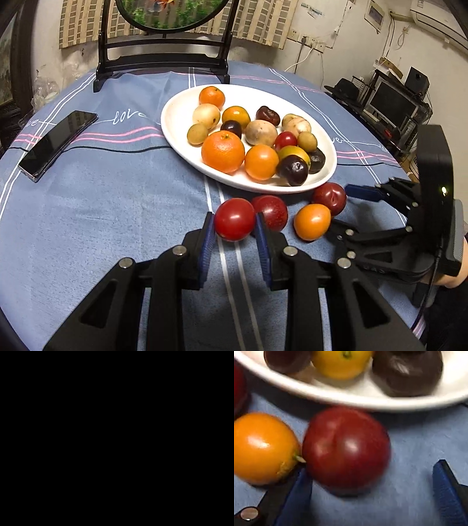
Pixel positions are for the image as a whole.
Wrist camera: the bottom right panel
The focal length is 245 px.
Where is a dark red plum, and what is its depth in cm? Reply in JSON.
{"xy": [346, 448], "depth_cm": 9.7}
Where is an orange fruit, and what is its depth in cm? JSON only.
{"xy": [260, 448], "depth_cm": 9.4}
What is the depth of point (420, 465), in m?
0.133
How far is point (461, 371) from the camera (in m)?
0.172
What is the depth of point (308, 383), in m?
0.141
